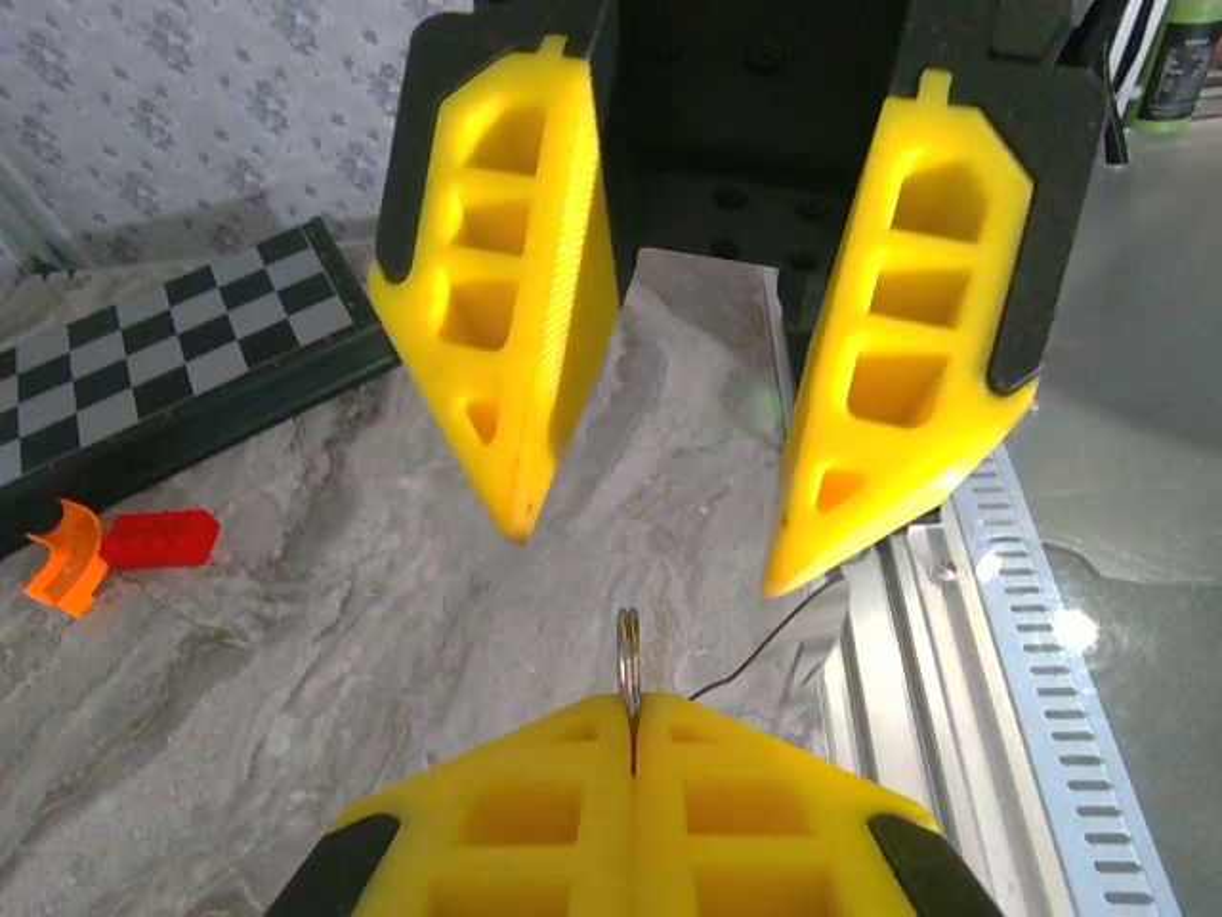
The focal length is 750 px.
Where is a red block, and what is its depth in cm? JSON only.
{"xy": [142, 539], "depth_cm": 47.5}
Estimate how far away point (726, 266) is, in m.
0.596
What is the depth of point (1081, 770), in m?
0.339
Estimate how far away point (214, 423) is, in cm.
52.7
